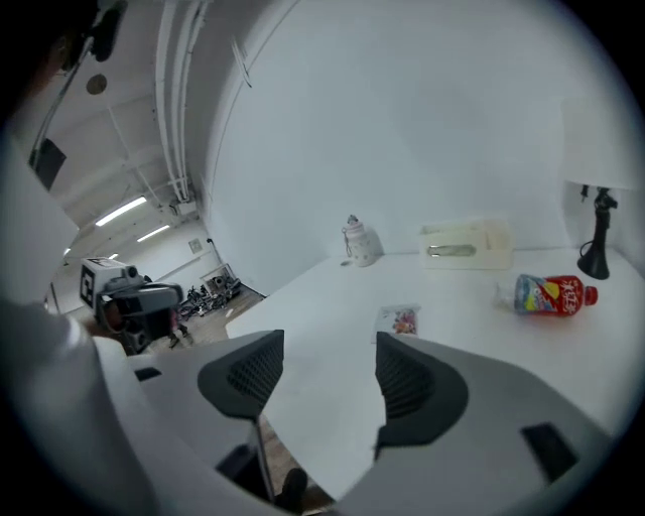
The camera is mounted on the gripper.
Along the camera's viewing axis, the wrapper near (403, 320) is 0.274m out.
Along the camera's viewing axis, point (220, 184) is 1.666m out.
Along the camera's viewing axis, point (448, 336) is 0.198m out.
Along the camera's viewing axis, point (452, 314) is 0.231m out.
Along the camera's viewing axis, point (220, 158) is 1.366m out.
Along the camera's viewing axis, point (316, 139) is 0.560m out.
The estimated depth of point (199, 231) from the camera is 4.719m.
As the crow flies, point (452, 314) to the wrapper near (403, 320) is 0.096m.
